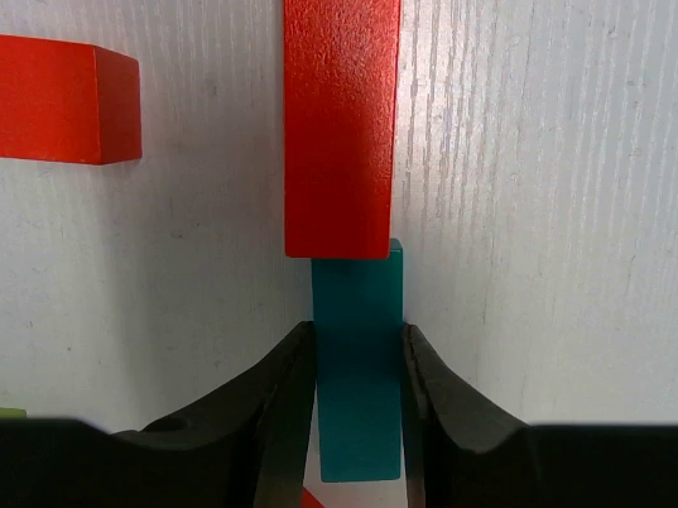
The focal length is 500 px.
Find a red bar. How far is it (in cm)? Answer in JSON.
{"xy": [342, 13], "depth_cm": 10.5}
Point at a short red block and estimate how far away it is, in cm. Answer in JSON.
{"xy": [58, 101], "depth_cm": 10.4}
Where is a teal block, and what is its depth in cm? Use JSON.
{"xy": [356, 292], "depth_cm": 13.6}
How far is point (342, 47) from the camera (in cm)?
10.7
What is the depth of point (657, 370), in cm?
16.6
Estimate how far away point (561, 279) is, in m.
0.153
